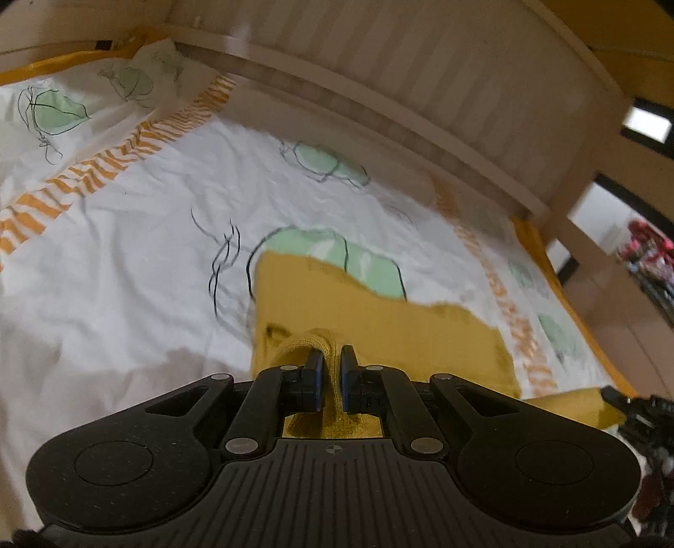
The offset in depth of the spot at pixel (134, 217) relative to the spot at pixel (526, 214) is -0.828 metres.
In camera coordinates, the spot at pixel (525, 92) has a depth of 0.874 metres.
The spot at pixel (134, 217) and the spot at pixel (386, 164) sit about 0.796 metres from each other.
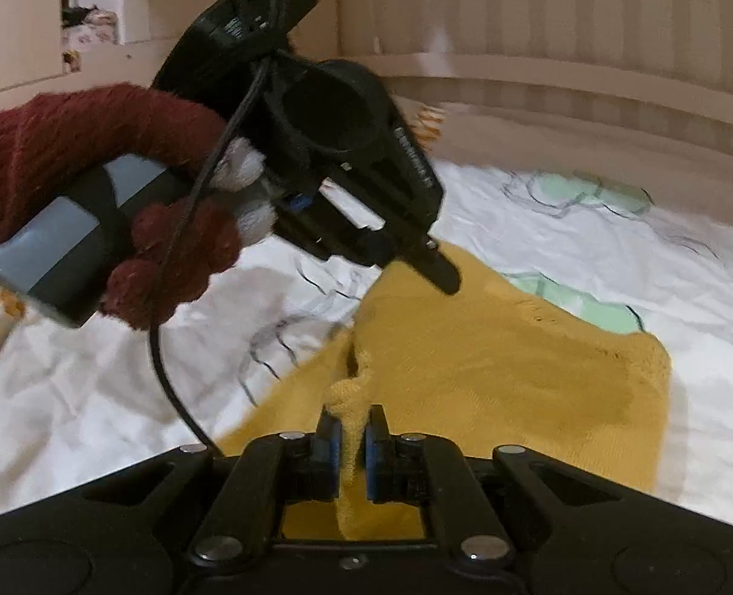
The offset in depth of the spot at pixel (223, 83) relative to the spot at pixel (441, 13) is -0.856 metres.
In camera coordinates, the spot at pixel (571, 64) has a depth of 0.841 metres.
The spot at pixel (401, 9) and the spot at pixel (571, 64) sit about 0.498 metres from each other.
